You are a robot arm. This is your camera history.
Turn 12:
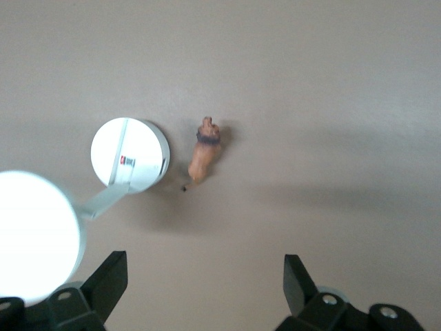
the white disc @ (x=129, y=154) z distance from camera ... 16 in.
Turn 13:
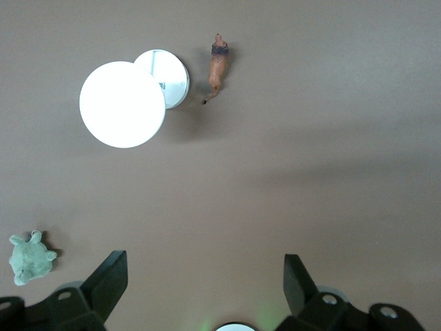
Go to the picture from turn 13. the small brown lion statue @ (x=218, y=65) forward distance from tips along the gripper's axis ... 14 in.
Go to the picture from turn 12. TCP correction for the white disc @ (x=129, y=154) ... 5 in left and 2 in up.
